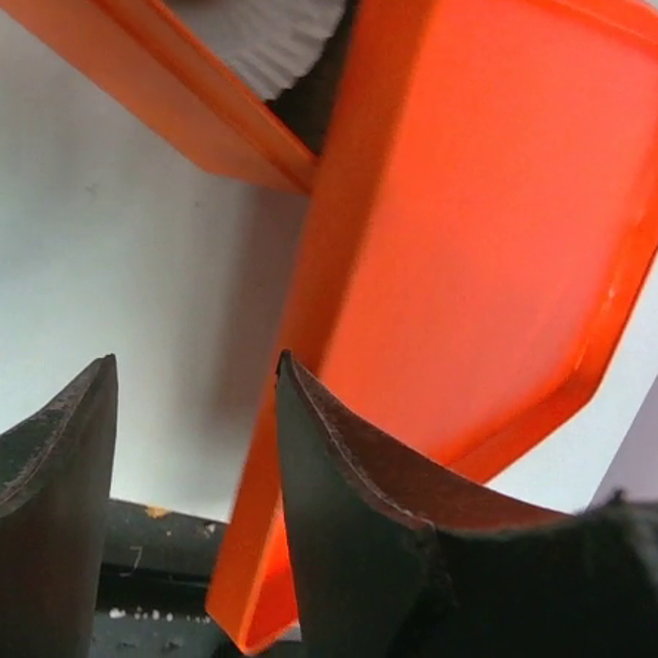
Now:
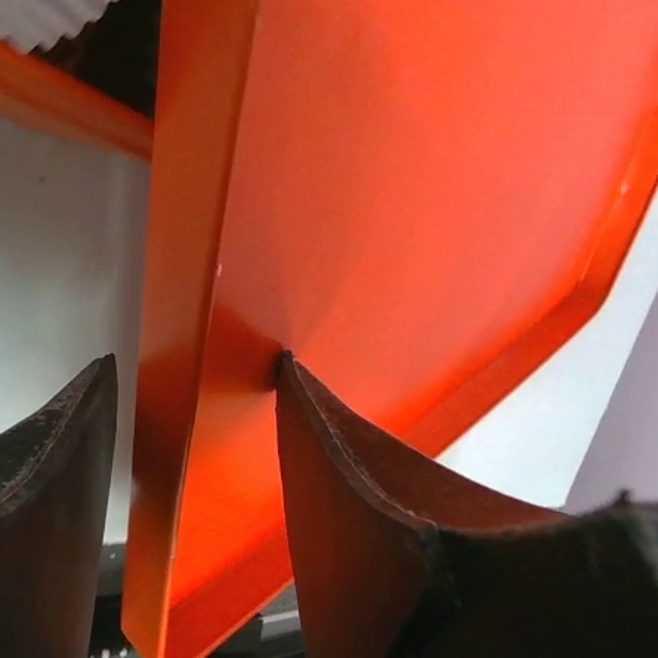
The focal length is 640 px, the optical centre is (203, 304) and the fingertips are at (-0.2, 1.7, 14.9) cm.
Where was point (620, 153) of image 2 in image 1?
[607, 262]
